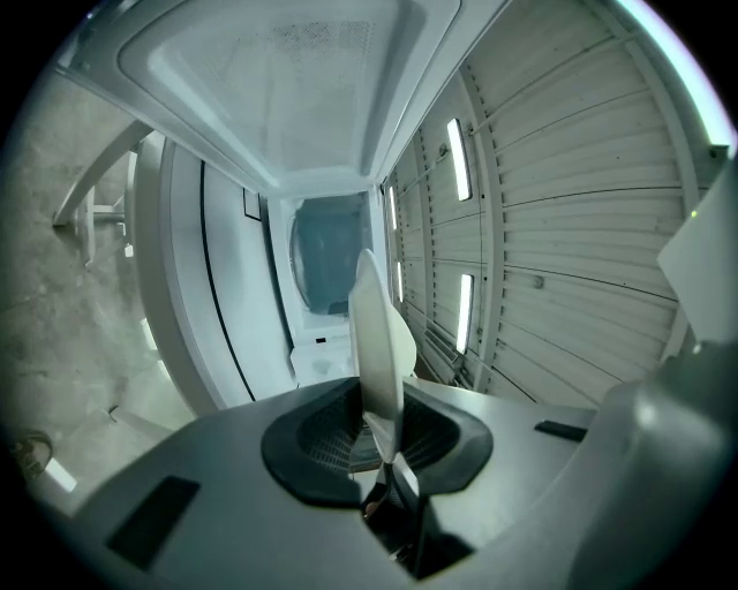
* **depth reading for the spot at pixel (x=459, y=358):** 2.9 metres
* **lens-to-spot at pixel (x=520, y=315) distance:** 1.7 metres
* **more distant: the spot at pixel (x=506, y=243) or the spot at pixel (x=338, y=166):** the spot at pixel (x=506, y=243)
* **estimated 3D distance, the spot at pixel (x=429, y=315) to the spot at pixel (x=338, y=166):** 4.2 metres
